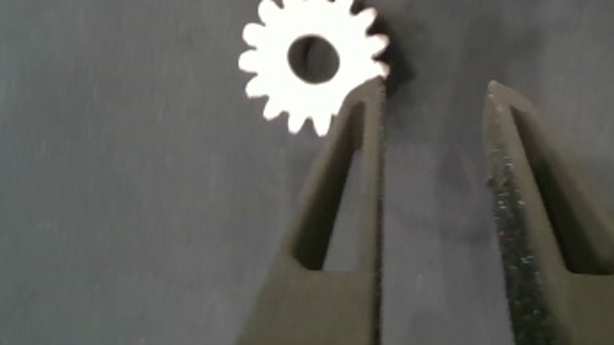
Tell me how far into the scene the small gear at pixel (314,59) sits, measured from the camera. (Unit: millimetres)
Approximately 185 mm.
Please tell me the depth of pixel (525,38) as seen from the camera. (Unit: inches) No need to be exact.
Depth: 7 in.
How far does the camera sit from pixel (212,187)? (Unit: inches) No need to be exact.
8 in.
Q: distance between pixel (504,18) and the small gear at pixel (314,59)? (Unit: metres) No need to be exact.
Just about 0.06 m.
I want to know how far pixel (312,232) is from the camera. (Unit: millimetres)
The camera is 87 mm from pixel (312,232).
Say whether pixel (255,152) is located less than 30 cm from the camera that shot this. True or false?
true
